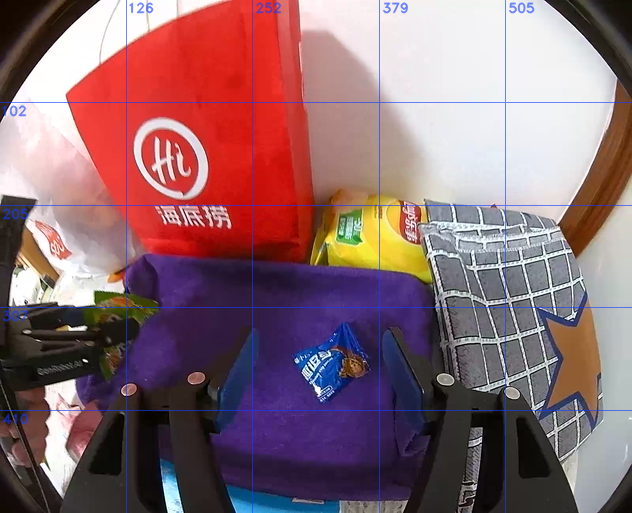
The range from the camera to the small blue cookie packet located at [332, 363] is 0.198 meters.
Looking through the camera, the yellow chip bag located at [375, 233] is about 0.256 meters away.
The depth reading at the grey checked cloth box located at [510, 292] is 0.217 meters.
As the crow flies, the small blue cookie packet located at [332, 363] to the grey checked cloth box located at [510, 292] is 0.215 meters.
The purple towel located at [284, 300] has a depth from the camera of 0.248 meters.
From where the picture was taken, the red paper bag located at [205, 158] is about 0.160 meters away.
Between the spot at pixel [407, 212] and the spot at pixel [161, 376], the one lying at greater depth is the spot at pixel [407, 212].
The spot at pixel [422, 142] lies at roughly 0.240 meters from the camera.
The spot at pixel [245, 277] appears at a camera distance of 0.250 meters.
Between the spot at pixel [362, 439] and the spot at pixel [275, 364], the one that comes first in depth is the spot at pixel [362, 439].
